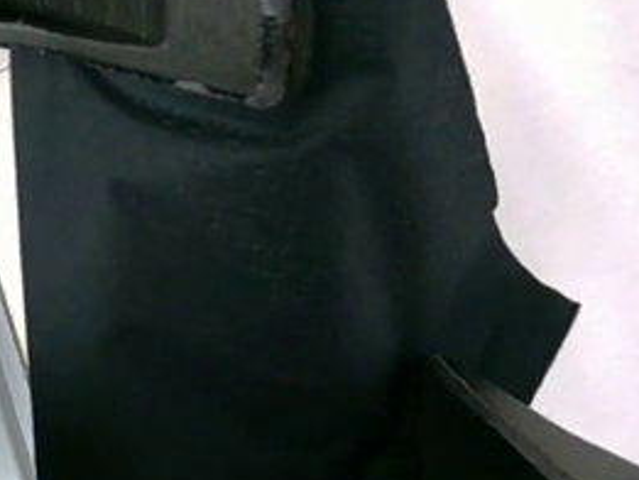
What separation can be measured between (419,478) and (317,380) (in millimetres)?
29

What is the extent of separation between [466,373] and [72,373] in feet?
0.176

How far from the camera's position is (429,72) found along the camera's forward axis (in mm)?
100

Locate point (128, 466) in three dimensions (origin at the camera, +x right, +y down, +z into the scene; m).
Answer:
(-0.026, 0.030, 0.125)

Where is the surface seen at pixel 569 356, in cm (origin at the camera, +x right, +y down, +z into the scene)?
(10.3, 4.9, 41.5)

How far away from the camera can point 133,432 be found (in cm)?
12.3

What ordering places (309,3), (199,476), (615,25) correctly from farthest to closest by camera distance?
1. (615,25)
2. (199,476)
3. (309,3)

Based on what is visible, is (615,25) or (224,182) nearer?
(224,182)

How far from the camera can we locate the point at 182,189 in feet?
0.353

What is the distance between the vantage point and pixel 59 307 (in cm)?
12.0

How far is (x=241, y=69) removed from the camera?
93mm

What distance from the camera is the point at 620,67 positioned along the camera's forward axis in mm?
434

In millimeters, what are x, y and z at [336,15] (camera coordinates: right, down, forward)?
(1, -22, 96)

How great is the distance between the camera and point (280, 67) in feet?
0.307

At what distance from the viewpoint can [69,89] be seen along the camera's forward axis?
111mm

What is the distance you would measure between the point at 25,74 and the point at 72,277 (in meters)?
0.026

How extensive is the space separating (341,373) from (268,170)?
0.029 m

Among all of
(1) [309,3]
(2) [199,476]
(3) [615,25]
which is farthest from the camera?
(3) [615,25]

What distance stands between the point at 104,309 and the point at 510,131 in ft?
1.134

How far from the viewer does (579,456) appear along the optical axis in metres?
0.106

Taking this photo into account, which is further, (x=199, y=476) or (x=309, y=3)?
(x=199, y=476)

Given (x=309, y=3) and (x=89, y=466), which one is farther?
(x=89, y=466)

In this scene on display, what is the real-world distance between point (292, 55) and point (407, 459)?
2.44 inches
